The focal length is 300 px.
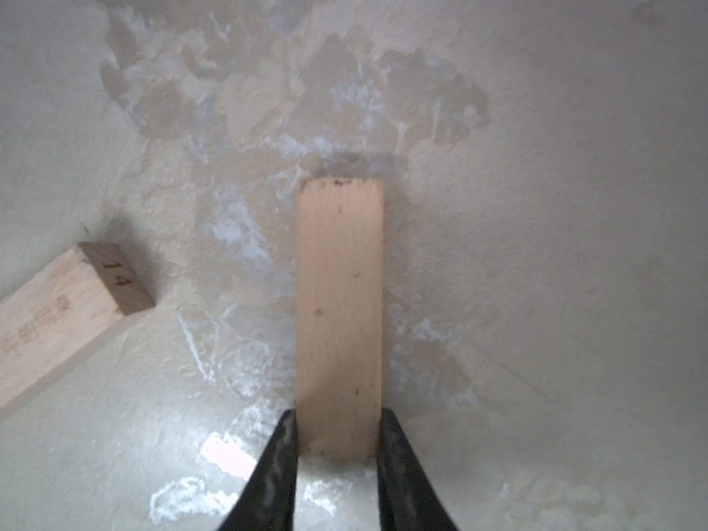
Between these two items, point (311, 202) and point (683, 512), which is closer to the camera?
point (311, 202)

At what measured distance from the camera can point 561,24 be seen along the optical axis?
9.8cm

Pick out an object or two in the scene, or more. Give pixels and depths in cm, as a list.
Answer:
- pale wood bar (339, 299): 8.4 cm

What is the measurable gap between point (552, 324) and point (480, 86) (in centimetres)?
7.6

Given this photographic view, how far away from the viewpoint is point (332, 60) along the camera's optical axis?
0.096m

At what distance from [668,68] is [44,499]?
0.247m

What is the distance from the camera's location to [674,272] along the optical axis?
10.2cm

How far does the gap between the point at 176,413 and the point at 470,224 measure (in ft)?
0.377

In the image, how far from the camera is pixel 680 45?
9.9 centimetres

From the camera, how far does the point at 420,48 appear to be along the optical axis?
0.317 ft

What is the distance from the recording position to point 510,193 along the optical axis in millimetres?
99

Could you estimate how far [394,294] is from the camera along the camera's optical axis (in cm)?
9.9

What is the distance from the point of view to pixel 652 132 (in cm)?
10.0

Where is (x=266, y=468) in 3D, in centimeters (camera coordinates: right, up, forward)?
(-2.1, -4.4, 6.9)

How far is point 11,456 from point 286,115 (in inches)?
5.75

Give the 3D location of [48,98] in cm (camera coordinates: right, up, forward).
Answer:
(-10.3, 5.3, 9.4)
